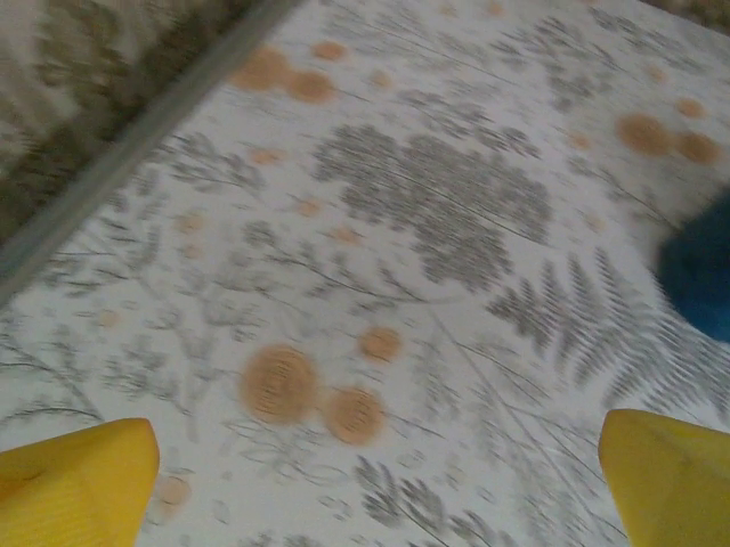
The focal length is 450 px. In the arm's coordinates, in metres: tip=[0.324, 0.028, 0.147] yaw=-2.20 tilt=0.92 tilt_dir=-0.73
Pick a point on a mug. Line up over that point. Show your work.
Mug: pixel (699, 279)
Spot straight below the gripper: (340, 469)
Gap right in the picture ≈ 0.193 m
Gap up in the picture ≈ 0.092 m
Picture right, in the arm's axes = (cos(yaw), sin(yaw)) = (cos(-2.20), sin(-2.20)) = (-0.589, -0.808)
Picture up, in the arm's axes = (-sin(yaw), cos(yaw)) = (0.808, -0.589)
Move = gap right * picture right + gap up * picture up = 0.193 * (-0.589, -0.808) + 0.092 * (0.808, -0.589) = (-0.039, -0.210) m
New position = tip + move = (0.324, 0.028) + (-0.039, -0.210) = (0.285, -0.182) m
Distance to move = sqrt((-0.039)^2 + (-0.210)^2) = 0.214 m
Lined up already (within 0.02 m)? 0.214 >= 0.02, so no
